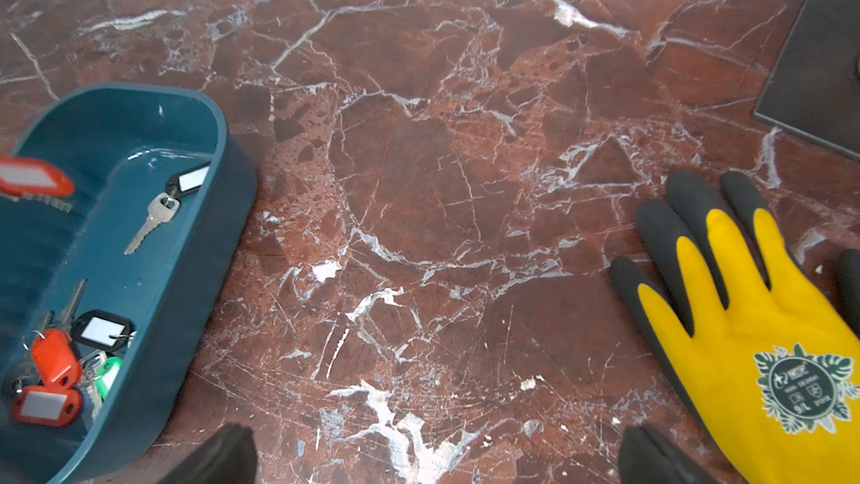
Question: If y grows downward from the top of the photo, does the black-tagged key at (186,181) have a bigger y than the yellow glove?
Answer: no

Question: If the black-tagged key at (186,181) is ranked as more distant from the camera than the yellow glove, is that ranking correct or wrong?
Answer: correct

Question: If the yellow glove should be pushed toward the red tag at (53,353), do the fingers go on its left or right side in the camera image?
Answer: right

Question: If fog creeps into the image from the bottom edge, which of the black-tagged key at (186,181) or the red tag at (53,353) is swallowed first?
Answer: the red tag

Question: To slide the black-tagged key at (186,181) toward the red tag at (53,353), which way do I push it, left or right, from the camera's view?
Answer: left

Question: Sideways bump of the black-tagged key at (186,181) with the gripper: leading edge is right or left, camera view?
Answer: left

